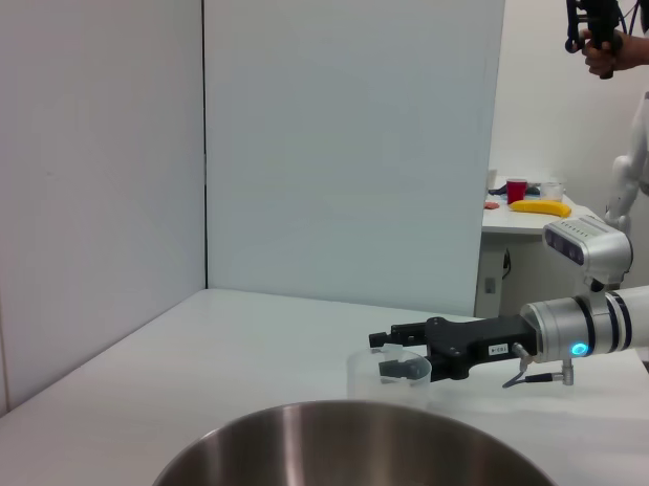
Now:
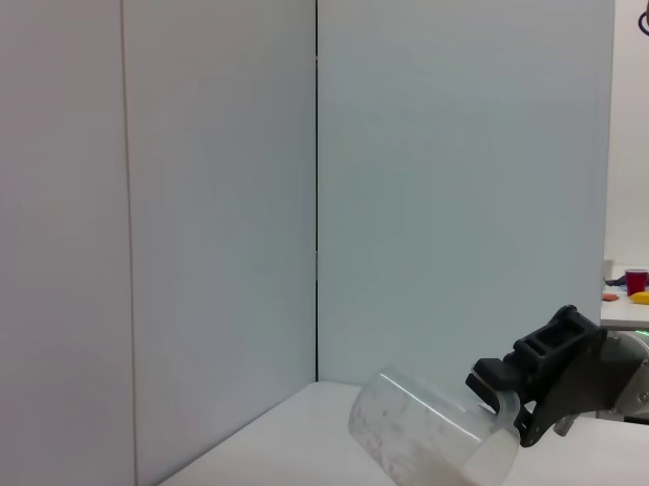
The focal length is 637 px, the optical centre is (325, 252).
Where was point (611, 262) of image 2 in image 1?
[495, 172]
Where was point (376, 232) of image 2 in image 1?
[269, 134]
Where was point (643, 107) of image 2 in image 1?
[534, 18]
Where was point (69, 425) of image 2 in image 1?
out of view
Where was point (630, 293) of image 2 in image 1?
[510, 202]
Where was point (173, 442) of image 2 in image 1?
[49, 352]
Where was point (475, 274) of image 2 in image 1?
[367, 180]
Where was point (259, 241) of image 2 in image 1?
[140, 139]
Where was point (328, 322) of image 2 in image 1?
[219, 228]
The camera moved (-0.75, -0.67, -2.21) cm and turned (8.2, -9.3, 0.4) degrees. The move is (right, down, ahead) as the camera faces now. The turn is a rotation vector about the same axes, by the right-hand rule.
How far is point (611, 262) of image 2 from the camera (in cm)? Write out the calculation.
In image 1: (495, 172)
Lens distortion: small
Without the rotation = (495, 172) rotated by (-8.2, 9.3, -0.4) degrees = (610, 260)
Disparity in y = 260 - 262 = -2 px, too small to triangulate
Depth ≈ 242.7 cm
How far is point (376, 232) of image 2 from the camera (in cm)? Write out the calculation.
In image 1: (269, 134)
Lens distortion: small
Without the rotation = (269, 134) rotated by (-8.2, 9.3, -0.4) degrees = (372, 227)
Disparity in y = 227 - 232 = -5 px, too small to triangulate
Depth ≈ 91.6 cm
